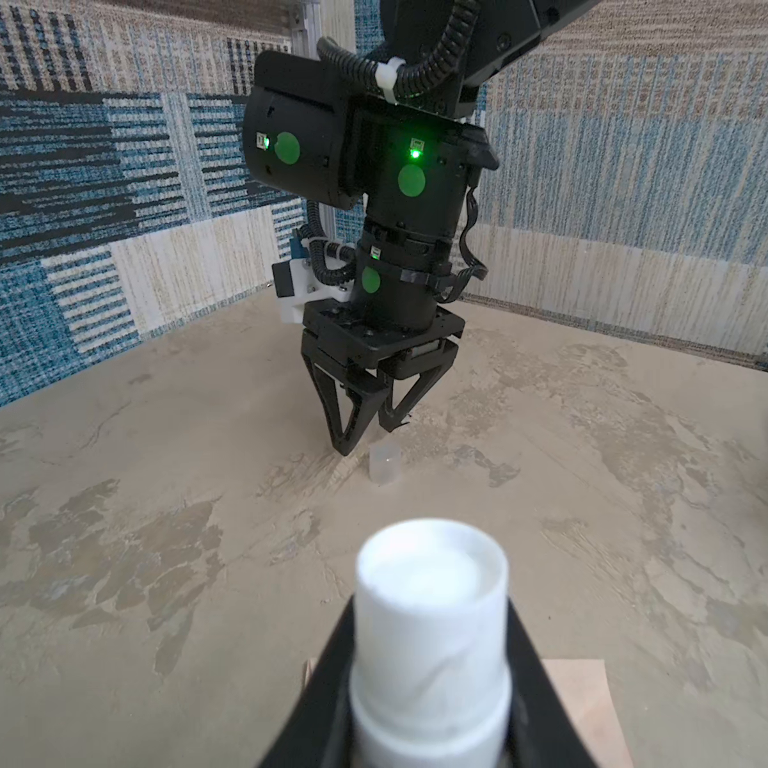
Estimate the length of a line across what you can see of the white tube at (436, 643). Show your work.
Real span ≈ 2.2 cm
Edges: (356, 643), (505, 643)
Span in pixels = 505 - 356 = 149 px
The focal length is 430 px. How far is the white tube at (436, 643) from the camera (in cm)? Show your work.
Depth = focal length * real span / span in pixels = 430 * 2.2 / 149 = 6.3 cm
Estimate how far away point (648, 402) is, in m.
0.46
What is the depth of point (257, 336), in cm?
55.1
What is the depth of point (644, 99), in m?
0.51
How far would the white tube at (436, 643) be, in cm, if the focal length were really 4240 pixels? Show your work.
Depth = focal length * real span / span in pixels = 4240 * 2.2 / 149 = 62.6 cm
